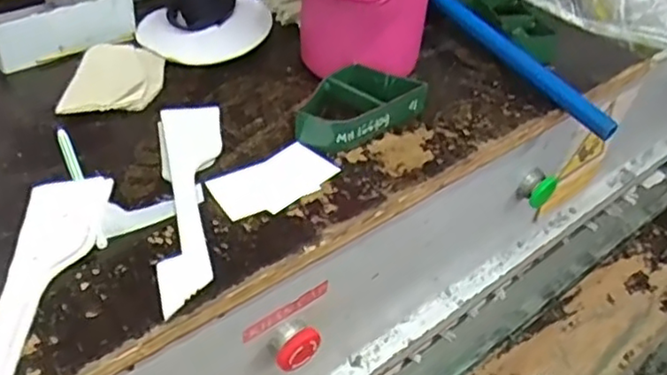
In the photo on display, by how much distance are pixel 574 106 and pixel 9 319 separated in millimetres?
502

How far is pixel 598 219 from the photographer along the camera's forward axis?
928 millimetres

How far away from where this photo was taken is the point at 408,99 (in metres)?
0.586

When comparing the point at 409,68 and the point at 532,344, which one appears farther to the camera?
the point at 532,344

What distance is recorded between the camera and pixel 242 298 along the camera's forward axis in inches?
17.37

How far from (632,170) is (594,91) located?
0.989 ft

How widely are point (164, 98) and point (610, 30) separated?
0.568 meters

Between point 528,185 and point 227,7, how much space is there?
0.375 metres

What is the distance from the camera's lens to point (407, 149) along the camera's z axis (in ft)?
1.873

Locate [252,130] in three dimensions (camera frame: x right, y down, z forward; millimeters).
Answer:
(-70, -49, 571)

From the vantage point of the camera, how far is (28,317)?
1.303 feet

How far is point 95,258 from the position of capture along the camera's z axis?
0.443m

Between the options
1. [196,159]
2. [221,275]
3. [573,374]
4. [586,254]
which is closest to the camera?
[221,275]

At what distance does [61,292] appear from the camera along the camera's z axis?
16.55 inches

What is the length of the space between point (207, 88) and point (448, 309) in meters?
0.348

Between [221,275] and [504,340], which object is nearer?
[221,275]

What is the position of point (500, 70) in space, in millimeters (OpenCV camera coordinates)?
(171, -120, 678)

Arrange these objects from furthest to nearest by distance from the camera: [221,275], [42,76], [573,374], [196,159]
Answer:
[573,374] > [42,76] > [196,159] > [221,275]

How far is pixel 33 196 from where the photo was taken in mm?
468

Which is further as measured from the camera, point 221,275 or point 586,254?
point 586,254

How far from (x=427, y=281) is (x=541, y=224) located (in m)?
0.226

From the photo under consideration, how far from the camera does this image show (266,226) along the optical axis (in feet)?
1.576

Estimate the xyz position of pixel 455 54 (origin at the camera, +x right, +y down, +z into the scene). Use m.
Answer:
(0.130, -0.143, 0.707)
